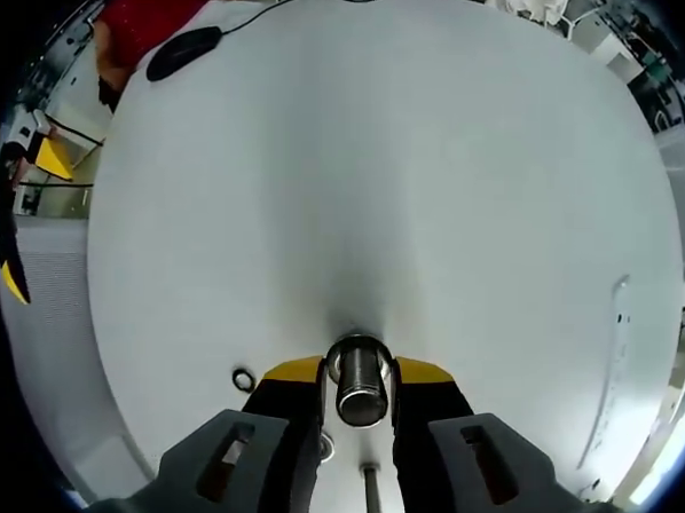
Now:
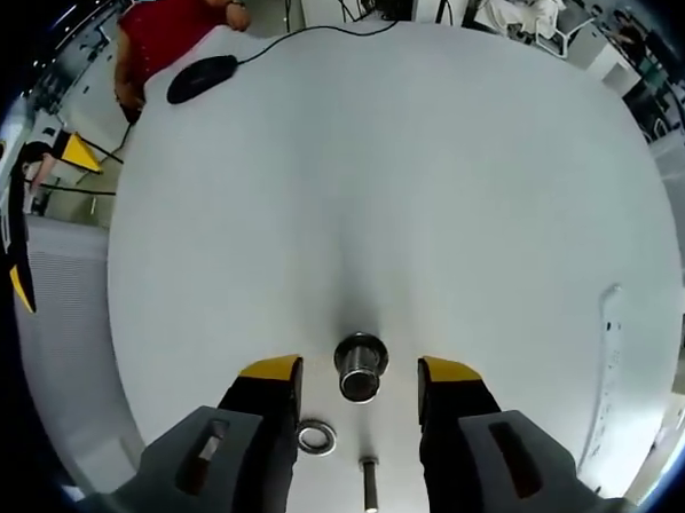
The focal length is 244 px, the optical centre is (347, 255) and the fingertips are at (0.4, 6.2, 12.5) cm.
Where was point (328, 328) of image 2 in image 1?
[323, 328]
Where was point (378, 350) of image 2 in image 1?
[381, 353]
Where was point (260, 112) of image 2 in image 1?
[245, 82]
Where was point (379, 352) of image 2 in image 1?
[383, 354]
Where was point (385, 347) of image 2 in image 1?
[387, 348]
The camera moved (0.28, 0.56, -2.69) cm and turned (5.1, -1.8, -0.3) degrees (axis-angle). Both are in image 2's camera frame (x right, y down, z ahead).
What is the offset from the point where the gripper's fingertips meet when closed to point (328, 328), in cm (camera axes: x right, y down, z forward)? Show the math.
Same point in image 1: (323, 328)
Lens distortion: small
With the camera's turn undone = (323, 328) rotated by (-5.1, 1.8, 0.3) degrees = (330, 352)
Parallax in y = 352 - 328 = 24 px
Pixels from centre = 352 - 255 = 97 px
Depth = (focal length · move down - pixels from centre · move ahead) / parallax = (244 · 0.56 - 97 · (-2.69)) / 24 = (136.64 - (-260.93)) / 24 = 397.57 / 24 = 16.6 cm
Right of the camera = (x - centre x) · depth / focal length = (328 - 347) · 16.6 / 244 = -1.3 cm
Down from the camera = (y - centre y) · depth / focal length = (328 - 255) · 16.6 / 244 = 5.0 cm
Offset = (right, down, depth) - fingertips = (-1.3, 5.0, 16.6) - (0.4, 6.2, 12.5) = (-1.7, -1.2, 4.1) cm
Would closing now pinch that exact spot? no
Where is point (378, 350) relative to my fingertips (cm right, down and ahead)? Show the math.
Same point in image 1: (381, 353)
Lens distortion: small
With the camera's turn undone = (381, 353) rotated by (-5.1, 1.8, 0.3) degrees = (390, 380)
Parallax in y = 380 - 350 = 30 px
Pixels from centre = 380 - 255 = 125 px
Depth = (focal length · move down - pixels from centre · move ahead) / parallax = (244 · 0.56 - 125 · (-2.69)) / 30 = (136.64 - (-336.25)) / 30 = 472.89 / 30 = 15.8 cm
Right of the camera ≈ 2.2 cm
Down from the camera ≈ 6.6 cm
Offset = (right, down, depth) - fingertips = (2.2, 6.6, 15.8) - (0.4, 6.2, 12.5) = (1.8, 0.4, 3.3) cm
Would closing now pinch that exact spot? no
